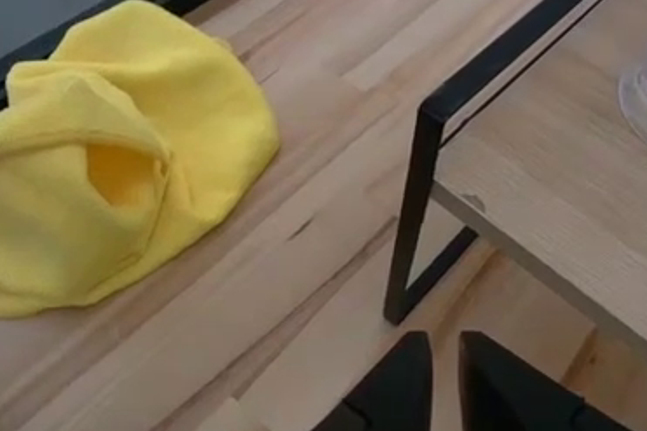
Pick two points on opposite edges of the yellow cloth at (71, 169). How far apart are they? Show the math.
Physical size ≈ 14.8 cm
Edge pixels: (8, 77), (145, 275)
Size in pixels = √((145 − 8)² + (275 − 77)²) = 241 px
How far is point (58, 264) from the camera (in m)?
0.311
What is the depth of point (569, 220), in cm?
22.0
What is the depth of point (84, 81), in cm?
29.7
